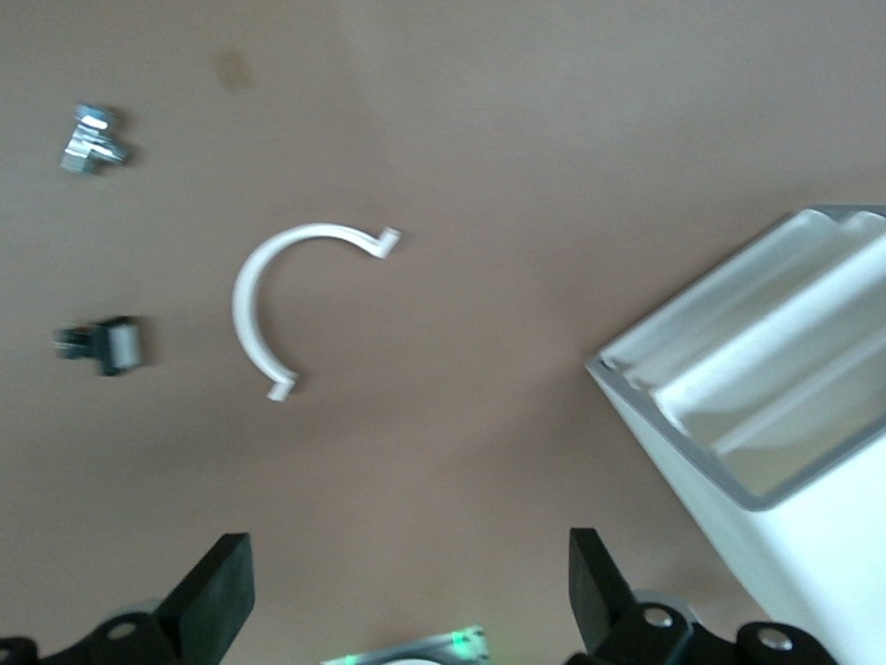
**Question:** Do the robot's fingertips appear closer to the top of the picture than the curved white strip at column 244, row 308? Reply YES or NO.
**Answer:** NO.

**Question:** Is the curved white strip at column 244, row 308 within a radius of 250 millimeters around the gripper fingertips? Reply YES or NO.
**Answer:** NO.

